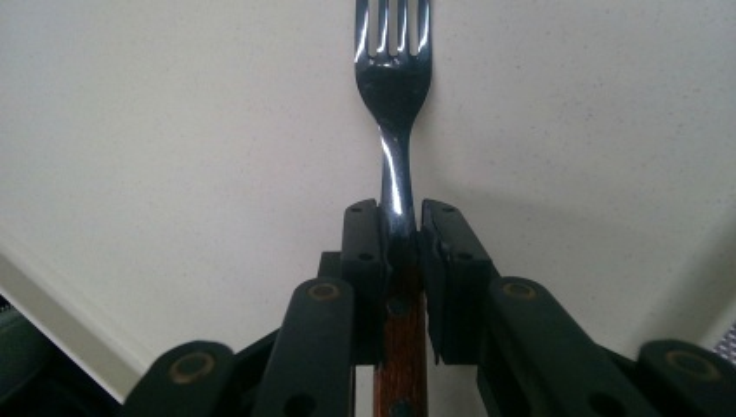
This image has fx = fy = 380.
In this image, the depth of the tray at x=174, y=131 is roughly 15.5 cm.
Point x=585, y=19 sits 10.6 cm from the camera.
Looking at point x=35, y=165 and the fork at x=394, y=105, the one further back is point x=35, y=165.
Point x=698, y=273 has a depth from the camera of 10.1 cm.
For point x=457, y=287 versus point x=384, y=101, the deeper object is point x=384, y=101.
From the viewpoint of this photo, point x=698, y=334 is 10.3 cm away.
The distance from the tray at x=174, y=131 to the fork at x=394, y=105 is 10.4 cm.
